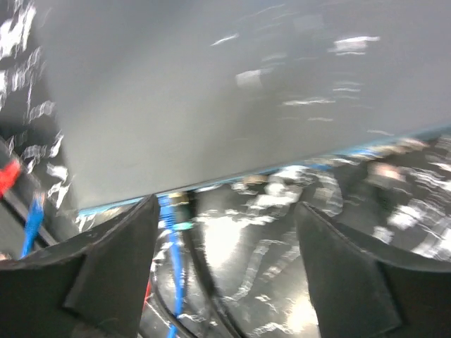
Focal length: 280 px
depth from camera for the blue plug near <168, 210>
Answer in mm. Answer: Depth: 247 mm.
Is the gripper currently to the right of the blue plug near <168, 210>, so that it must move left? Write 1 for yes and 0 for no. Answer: 1
